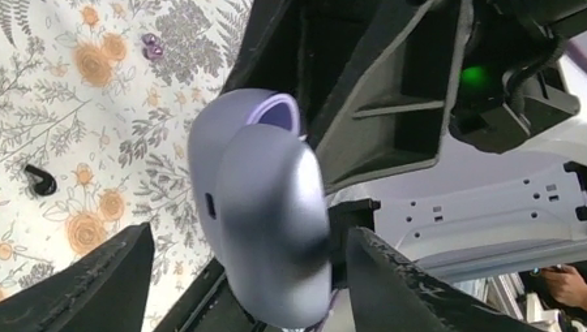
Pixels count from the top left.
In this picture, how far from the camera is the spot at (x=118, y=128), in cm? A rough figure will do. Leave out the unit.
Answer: 54
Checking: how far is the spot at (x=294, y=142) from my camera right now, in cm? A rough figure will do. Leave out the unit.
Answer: 14
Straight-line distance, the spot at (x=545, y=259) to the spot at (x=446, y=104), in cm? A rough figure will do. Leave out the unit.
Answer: 75
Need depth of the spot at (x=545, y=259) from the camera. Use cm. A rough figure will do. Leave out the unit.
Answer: 87
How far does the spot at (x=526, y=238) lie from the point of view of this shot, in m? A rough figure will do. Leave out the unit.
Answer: 0.53
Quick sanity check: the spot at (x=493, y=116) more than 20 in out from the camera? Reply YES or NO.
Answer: NO.
